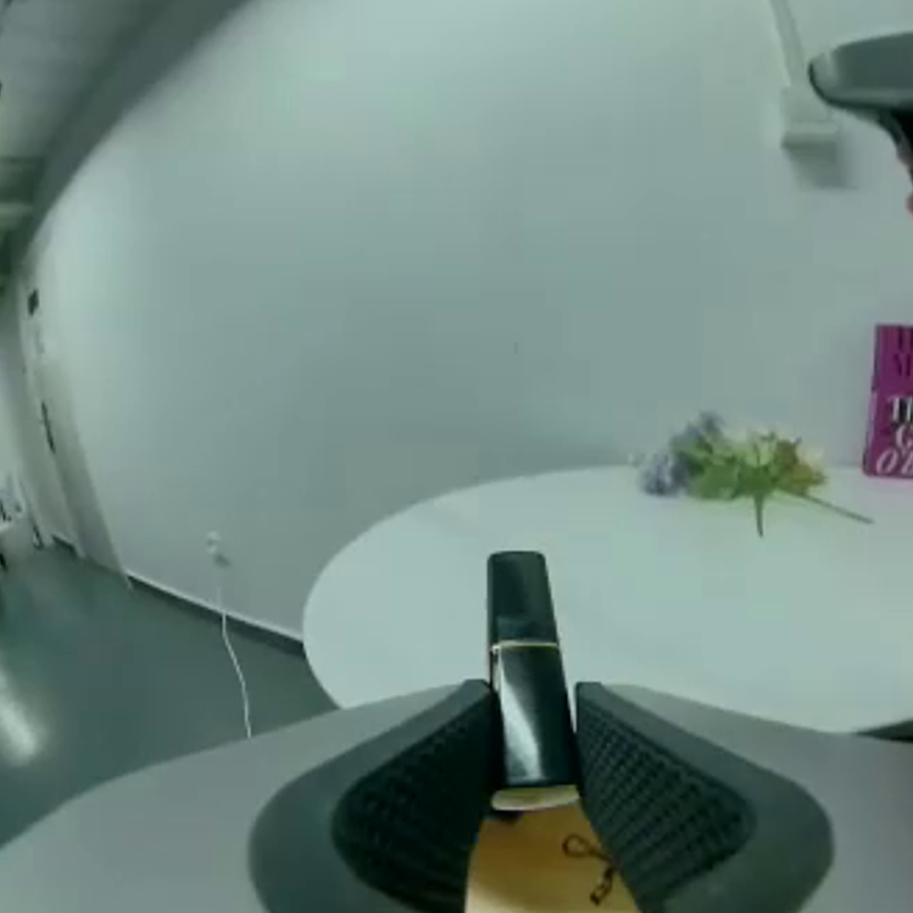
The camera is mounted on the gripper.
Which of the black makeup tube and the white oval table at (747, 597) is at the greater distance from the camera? The white oval table.
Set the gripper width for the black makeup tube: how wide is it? Roughly 20 mm.
